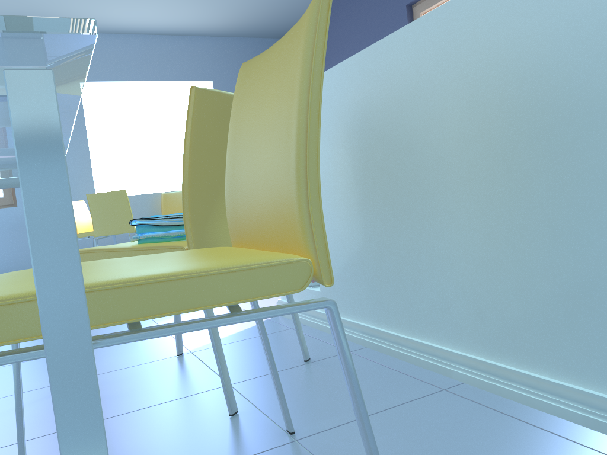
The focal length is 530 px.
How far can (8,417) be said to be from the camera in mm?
1270

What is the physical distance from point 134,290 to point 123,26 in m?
5.80

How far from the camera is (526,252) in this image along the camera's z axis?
0.97m

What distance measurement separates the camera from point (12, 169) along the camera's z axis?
1.14m

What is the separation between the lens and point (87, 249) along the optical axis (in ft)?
4.15

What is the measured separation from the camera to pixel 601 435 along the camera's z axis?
855 mm

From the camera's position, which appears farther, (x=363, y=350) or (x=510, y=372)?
(x=363, y=350)

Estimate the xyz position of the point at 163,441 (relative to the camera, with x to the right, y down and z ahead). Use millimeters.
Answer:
(-276, 420, 1034)

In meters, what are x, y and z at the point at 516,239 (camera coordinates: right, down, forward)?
(0.40, 0.02, 0.98)

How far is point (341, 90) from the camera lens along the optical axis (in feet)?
4.79

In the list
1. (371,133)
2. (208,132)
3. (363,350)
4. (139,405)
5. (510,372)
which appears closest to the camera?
(510,372)

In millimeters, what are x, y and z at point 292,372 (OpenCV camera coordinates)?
(-28, 374, 1355)

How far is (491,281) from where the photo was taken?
1052 millimetres

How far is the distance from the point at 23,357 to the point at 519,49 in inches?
34.9

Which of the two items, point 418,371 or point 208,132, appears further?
point 418,371

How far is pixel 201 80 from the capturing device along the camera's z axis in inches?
245

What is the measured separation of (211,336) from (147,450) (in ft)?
0.81

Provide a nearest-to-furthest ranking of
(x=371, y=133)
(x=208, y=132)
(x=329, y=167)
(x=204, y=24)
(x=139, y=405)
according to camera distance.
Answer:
(x=208, y=132), (x=139, y=405), (x=371, y=133), (x=329, y=167), (x=204, y=24)

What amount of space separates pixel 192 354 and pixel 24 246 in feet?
14.9

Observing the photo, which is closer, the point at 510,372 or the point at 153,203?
the point at 510,372

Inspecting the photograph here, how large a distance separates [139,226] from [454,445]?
2.75 ft

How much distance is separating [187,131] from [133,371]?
795 millimetres

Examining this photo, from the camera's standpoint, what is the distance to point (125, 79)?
5847mm
